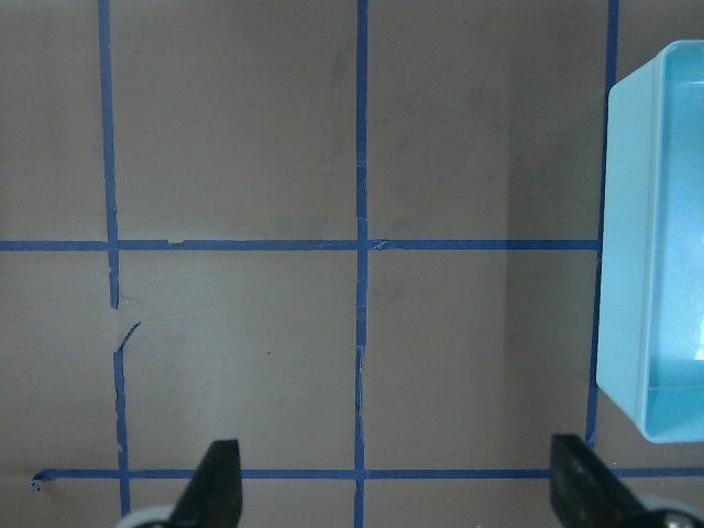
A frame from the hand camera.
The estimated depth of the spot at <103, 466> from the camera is 529 mm.
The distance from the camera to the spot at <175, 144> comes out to 491 mm.
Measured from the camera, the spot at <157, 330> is 512 mm away.
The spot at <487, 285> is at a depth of 510 mm.
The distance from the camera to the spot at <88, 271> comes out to 504 mm.
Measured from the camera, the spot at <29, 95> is 483 mm away.
